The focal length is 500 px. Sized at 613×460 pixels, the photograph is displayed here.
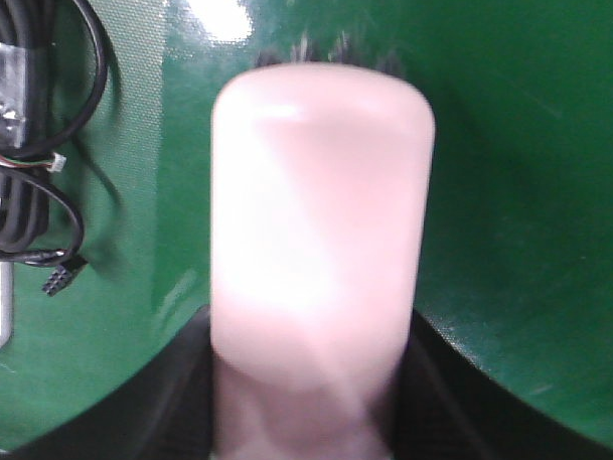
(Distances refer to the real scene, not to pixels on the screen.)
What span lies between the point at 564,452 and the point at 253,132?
0.234ft

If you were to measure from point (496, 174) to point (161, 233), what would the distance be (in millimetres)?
130

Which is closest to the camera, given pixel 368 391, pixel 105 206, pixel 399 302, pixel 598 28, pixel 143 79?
pixel 368 391

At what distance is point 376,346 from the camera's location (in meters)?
0.103

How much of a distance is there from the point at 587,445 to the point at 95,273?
0.624 ft

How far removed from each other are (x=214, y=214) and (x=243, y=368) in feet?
0.106

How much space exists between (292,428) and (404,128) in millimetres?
56

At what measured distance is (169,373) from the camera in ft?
0.303

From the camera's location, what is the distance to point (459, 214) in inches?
7.32

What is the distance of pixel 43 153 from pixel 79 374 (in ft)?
0.375

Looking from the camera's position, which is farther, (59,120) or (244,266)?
(59,120)

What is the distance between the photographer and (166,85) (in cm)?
17.8

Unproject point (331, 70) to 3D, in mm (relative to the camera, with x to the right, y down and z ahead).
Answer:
(5, -30, 93)

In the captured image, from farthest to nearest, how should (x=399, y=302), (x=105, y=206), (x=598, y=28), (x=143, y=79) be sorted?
1. (x=105, y=206)
2. (x=143, y=79)
3. (x=598, y=28)
4. (x=399, y=302)

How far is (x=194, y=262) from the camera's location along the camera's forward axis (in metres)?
0.206

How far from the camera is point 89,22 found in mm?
170

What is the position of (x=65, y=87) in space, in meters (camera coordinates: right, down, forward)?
(-0.087, -0.052, 0.181)

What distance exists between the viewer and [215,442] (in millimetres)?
106

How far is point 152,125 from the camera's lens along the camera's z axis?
7.26 inches

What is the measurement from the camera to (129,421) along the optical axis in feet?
0.269

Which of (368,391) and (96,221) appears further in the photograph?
(96,221)

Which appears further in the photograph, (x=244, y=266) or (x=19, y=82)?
(x=19, y=82)

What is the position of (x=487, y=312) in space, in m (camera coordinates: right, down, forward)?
(0.072, 0.033, 0.201)
